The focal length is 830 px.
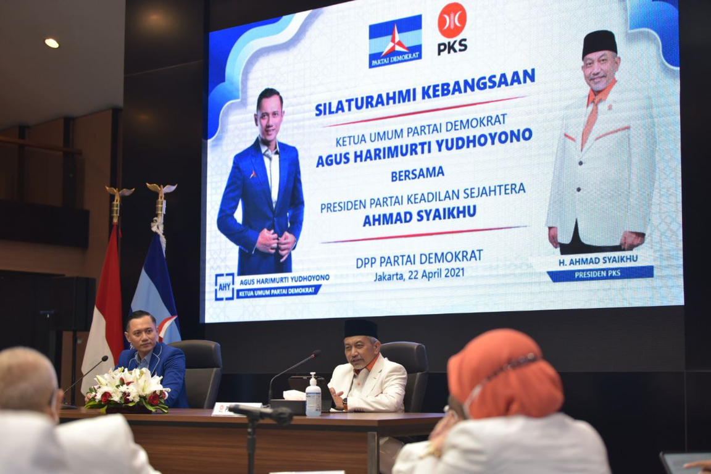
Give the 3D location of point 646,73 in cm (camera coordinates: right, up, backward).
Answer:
(161, 91, -459)

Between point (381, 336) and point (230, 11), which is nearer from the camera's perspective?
point (381, 336)

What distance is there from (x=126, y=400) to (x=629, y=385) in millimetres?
2641

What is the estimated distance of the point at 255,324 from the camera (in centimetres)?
579

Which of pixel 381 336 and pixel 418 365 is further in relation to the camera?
pixel 381 336

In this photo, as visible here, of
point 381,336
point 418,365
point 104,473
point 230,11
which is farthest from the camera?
point 230,11

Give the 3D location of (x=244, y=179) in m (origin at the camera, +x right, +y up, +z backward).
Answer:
(-0.79, 0.40, -5.87)

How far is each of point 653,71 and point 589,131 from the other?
0.46m

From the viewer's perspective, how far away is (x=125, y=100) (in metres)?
6.64

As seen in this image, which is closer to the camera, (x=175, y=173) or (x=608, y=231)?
(x=608, y=231)

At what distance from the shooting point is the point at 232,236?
586cm

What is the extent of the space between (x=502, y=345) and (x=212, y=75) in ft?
16.2

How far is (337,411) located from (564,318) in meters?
1.51

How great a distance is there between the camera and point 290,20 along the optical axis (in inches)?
231

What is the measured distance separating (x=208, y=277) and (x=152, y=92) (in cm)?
164

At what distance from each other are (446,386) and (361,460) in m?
1.93

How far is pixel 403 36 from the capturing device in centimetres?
538

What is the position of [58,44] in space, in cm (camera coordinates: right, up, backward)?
(-320, 208, -895)

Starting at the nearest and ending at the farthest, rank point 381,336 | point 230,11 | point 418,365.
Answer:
point 418,365, point 381,336, point 230,11

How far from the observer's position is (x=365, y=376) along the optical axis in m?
4.57

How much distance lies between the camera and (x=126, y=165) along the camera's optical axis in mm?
6570

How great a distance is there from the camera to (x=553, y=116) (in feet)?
15.9

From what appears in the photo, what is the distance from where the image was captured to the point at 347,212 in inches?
214
